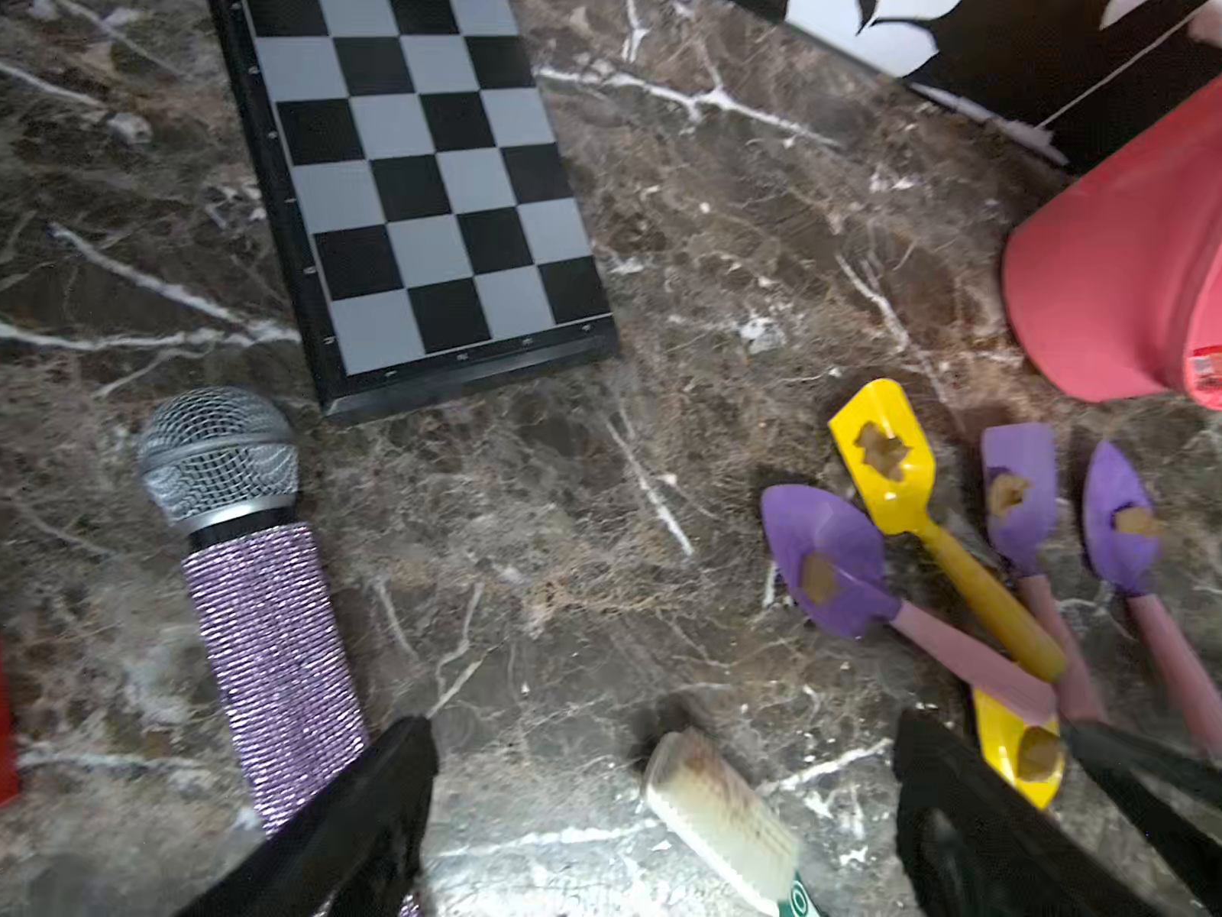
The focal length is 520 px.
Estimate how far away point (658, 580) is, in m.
0.284
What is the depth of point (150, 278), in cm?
23.4
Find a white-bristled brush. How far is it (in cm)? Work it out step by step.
Position in the image: (702, 797)
Endpoints: (705, 859), (765, 804)
Apparent size = √((765 − 705)² + (859 − 804)²) = 81 px
Physical size ≈ 4.0 cm
Depth = focal length × physical size ÷ apparent size = 520 × 4.0 ÷ 81 = 25.7 cm
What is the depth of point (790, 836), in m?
0.276
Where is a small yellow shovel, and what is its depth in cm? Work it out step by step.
Position in the image: (875, 428)
Endpoints: (852, 398), (1003, 644)
Apparent size = √((1003 − 852)² + (644 − 398)²) = 289 px
Physical size ≈ 17.3 cm
Depth = focal length × physical size ÷ apparent size = 520 × 17.3 ÷ 289 = 31.1 cm
